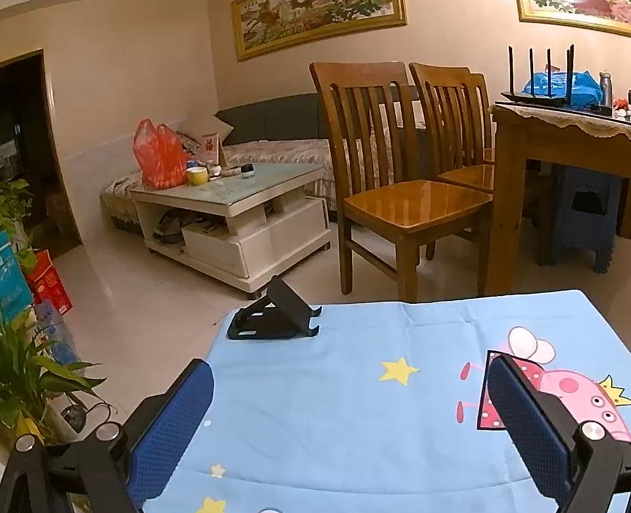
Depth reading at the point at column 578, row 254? Roughly 142 centimetres
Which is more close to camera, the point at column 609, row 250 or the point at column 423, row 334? The point at column 423, row 334
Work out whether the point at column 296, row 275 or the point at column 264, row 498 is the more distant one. The point at column 296, row 275
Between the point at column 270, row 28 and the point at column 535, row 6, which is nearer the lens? The point at column 535, row 6
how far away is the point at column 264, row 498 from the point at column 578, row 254 Roughly 189 centimetres
